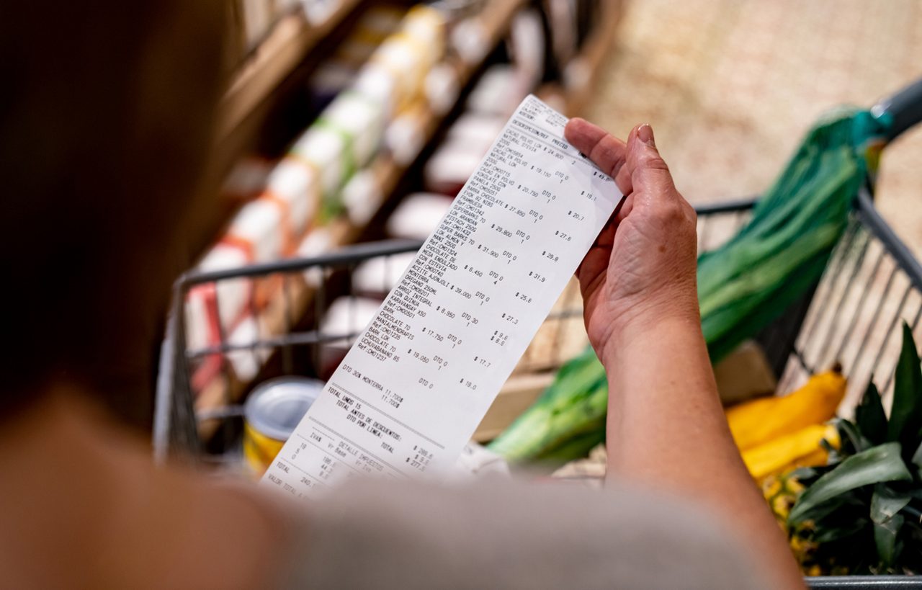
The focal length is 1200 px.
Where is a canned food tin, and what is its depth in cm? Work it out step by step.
Location: (275, 417)
Opposite edges: (246, 464), (300, 377)
Size in the image = √((300 − 246)² + (464 − 377)²) = 102 px
Actual size ≈ 8.9 cm
Distance from the camera = focal length × actual size ÷ size in the image = 1200 × 8.9 ÷ 102 = 104.7 cm
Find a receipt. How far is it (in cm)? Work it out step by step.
Location: (457, 315)
Opposite edges: (312, 494), (575, 151)
Size in the image = √((575 − 312)² + (494 − 151)²) = 432 px
Actual size ≈ 29.8 cm
Distance from the camera = focal length × actual size ÷ size in the image = 1200 × 29.8 ÷ 432 = 82.8 cm
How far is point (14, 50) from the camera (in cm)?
51.4
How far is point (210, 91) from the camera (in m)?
0.554
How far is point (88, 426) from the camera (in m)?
0.569
